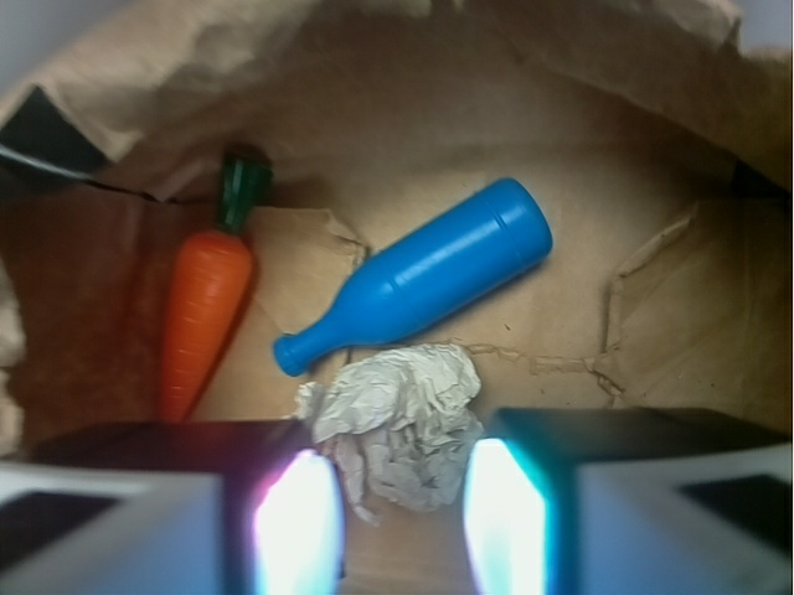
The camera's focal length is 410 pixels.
To push the blue bottle @ 489,238 toward the orange carrot-like toy, should I put my hand on the left or right side of the blue bottle @ 489,238, as seen from the camera? right
If the camera had to face the orange carrot-like toy squarely, which way would it rotate, left or right? left
